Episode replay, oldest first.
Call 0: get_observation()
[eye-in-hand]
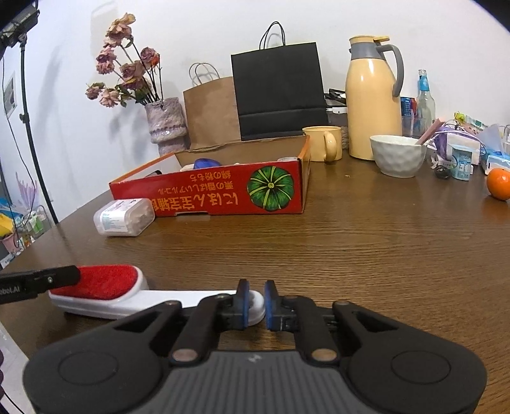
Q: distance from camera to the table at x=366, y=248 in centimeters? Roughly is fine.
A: 22
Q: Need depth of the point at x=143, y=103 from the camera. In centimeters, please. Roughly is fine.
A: 67
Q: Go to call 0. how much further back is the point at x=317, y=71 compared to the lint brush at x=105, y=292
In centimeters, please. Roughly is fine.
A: 35
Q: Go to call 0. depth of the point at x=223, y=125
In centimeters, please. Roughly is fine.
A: 69
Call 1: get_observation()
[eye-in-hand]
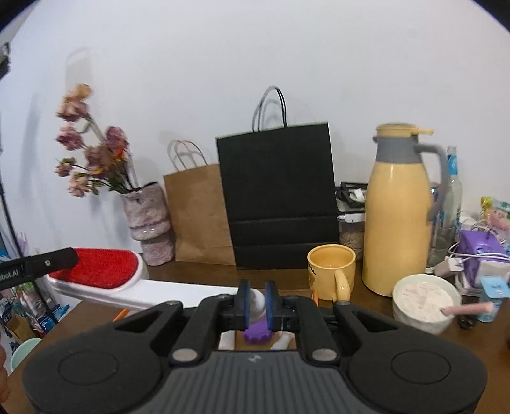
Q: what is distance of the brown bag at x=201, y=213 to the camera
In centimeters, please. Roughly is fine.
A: 62
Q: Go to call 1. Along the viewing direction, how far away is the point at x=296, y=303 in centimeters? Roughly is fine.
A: 10
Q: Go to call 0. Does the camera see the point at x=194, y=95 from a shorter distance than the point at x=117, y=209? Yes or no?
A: no
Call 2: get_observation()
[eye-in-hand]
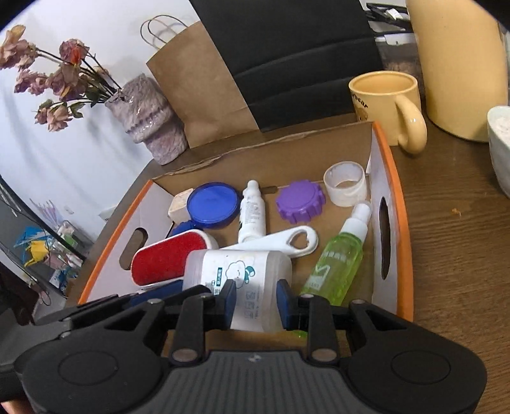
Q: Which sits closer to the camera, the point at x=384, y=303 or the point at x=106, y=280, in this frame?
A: point at x=384, y=303
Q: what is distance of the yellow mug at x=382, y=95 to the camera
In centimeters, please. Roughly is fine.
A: 21
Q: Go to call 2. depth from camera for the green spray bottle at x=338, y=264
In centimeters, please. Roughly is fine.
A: 17
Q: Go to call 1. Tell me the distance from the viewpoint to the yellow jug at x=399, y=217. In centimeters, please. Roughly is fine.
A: 34
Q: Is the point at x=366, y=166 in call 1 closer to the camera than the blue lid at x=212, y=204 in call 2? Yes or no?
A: no
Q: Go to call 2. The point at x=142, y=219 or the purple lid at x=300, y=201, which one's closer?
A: purple lid at x=300, y=201
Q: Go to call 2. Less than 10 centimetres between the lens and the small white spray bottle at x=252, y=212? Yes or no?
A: no
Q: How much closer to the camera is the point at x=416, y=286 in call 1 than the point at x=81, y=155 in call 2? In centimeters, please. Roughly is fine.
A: 47
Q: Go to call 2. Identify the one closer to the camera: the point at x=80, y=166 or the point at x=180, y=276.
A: point at x=180, y=276
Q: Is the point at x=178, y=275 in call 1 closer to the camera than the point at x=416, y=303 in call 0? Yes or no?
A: no
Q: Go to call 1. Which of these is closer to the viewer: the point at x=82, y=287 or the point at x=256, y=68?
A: point at x=82, y=287
